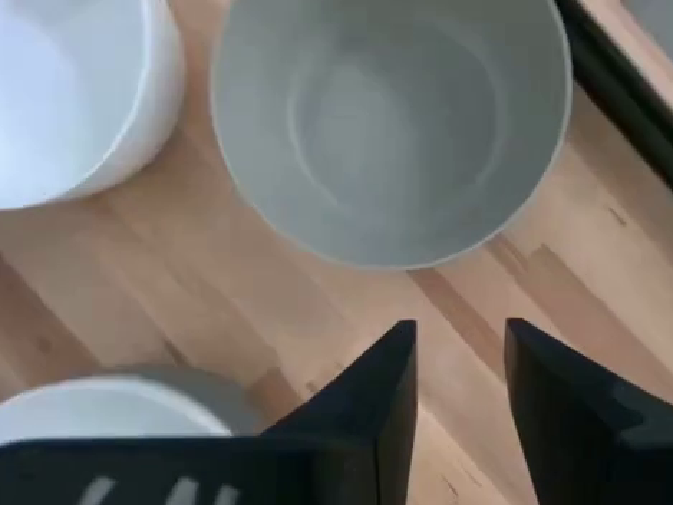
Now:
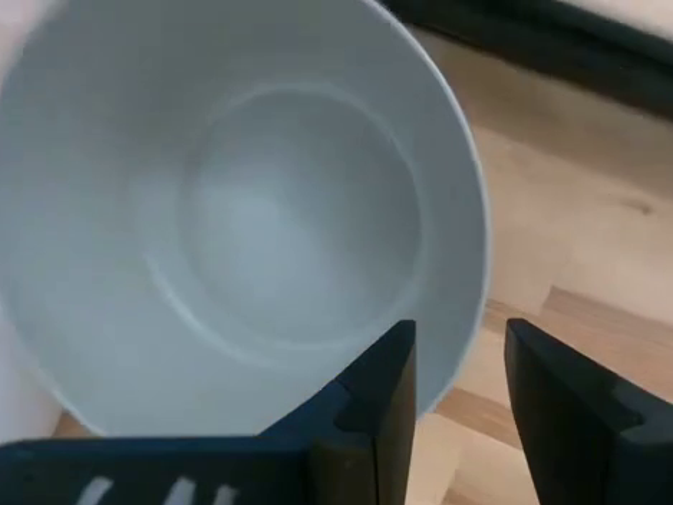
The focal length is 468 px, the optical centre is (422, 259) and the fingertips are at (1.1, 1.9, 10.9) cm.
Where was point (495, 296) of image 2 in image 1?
[505, 232]
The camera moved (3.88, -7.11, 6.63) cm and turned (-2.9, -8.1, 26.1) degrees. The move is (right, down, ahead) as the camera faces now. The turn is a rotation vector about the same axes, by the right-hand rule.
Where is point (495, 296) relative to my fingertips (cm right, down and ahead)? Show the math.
Same point in image 1: (505, 232)
Lens distortion: small
With the camera's turn undone = (505, 232) rotated by (2.9, 8.1, -26.1) degrees = (547, 157)
Parallax in y = 157 - 296 = -139 px
Pixels from centre = 157 - 259 = -102 px
Depth = (focal length * move down - pixels from centre * move ahead) / parallax = (468 * (-7.11) - (-102) * 6.63) / (-139) = (-3327.48 - (-676.26)) / (-139) = -2651.22 / (-139) = 19.1 cm
Right of the camera = (x - centre x) * depth / focal length = (495 - 422) * 19.1 / 468 = 3.0 cm
Down from the camera = (y - centre y) * depth / focal length = (296 - 259) * 19.1 / 468 = 1.5 cm
Offset = (right, down, depth) - fingertips = (3.0, 1.5, 19.1) - (1.1, 1.9, 10.9) = (1.9, -0.4, 8.2) cm
If I closed now, would that point be between the fingertips? no
